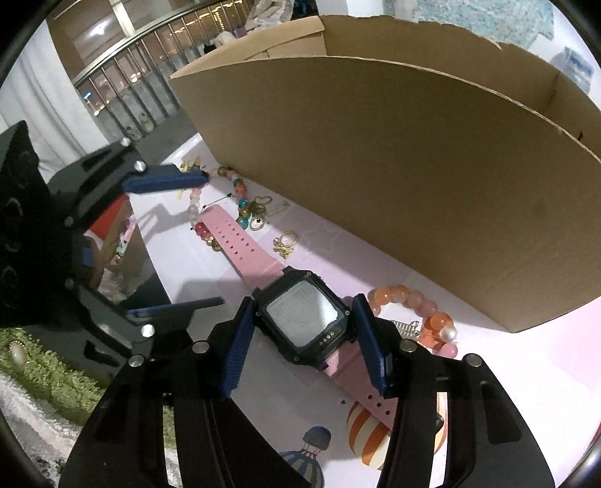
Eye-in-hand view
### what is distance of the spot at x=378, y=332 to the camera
~8.8 cm

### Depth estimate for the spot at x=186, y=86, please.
~12.8 cm

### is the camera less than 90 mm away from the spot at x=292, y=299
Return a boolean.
false

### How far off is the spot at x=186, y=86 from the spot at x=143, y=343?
~17.7 cm

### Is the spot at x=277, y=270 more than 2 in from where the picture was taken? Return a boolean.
true

